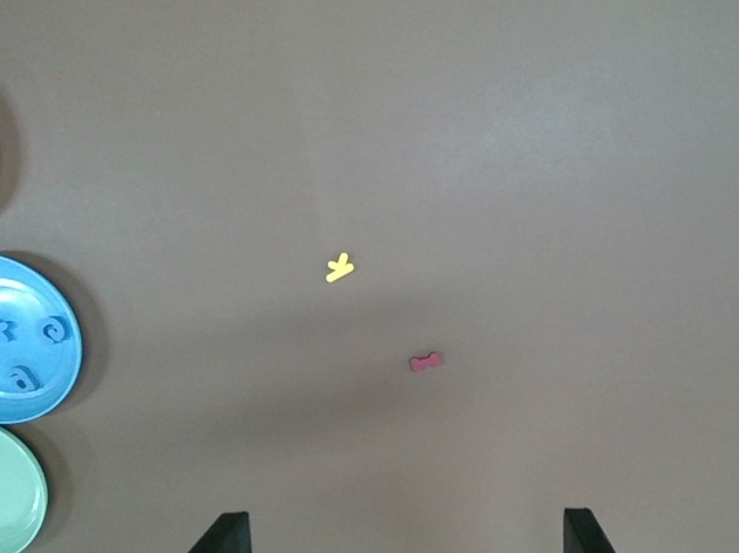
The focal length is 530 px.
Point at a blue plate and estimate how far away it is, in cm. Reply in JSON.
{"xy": [41, 340], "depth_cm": 61.2}
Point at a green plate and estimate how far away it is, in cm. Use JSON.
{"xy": [22, 480], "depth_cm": 64.1}
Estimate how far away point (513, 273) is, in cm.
60.4
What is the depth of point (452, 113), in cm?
56.6
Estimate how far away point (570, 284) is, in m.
0.607
